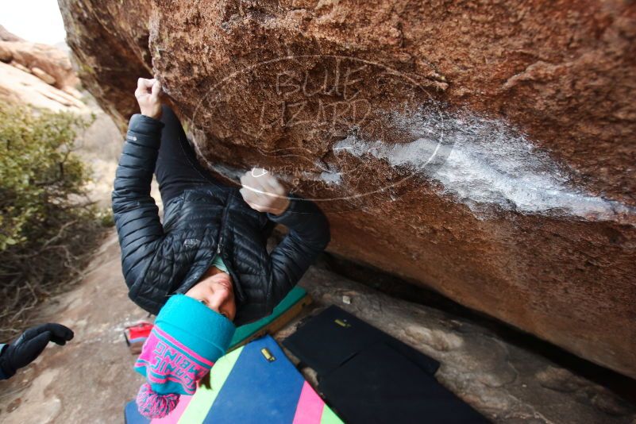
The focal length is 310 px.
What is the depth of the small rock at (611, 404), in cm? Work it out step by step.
Edges: (595, 394), (630, 414)
Physical span ≈ 24.5 cm
Span in pixels = √((630 − 595)² + (414 − 394)²) = 40 px
Distance = focal length × physical span / span in pixels = 310 × 24.5 / 40 = 189.9 cm
